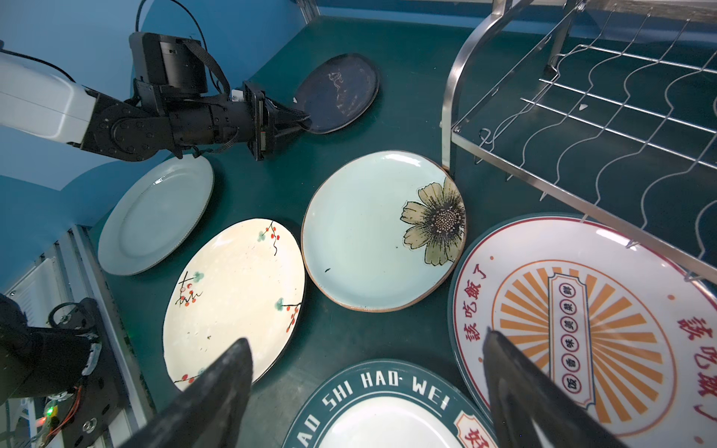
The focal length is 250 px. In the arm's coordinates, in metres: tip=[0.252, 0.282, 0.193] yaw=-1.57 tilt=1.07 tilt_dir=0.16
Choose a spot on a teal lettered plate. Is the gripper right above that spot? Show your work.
Teal lettered plate: at (387, 391)
Spot straight below the gripper: (406, 368)
Offset right in the image ≈ -0.019 m
Offset up in the image ≈ -0.016 m
Image right, in the arm's axes = (cos(yaw), sin(yaw)) = (cos(-1.57), sin(-1.57)) = (0.001, -1.000)
Image up, in the arm's axes = (-sin(yaw), cos(yaw)) = (1.000, 0.001)
Move = offset right · image right + offset up · image up = -0.019 · (0.001, -1.000) + (-0.016) · (1.000, 0.001) = (-0.016, 0.019) m
Goal = tip + move = (0.252, 0.282) + (-0.016, 0.019) = (0.236, 0.301) m
Distance to move = √((-0.016)² + 0.019²) = 0.025 m
Lined up (within 0.02 m)? 0.025 ≥ 0.02, so no
